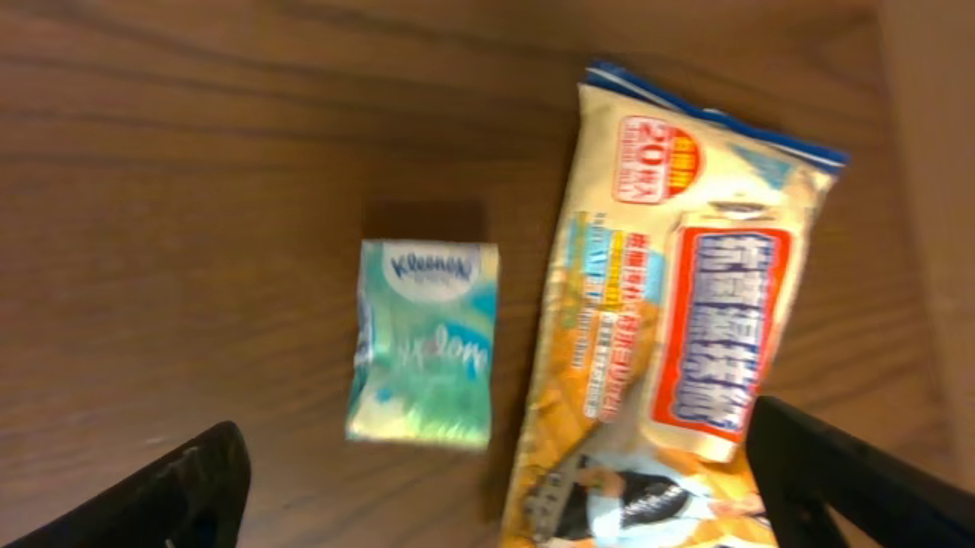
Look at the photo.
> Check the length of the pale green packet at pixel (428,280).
7.5 cm
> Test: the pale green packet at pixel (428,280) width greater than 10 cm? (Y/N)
N
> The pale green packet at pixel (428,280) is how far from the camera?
18.9 cm
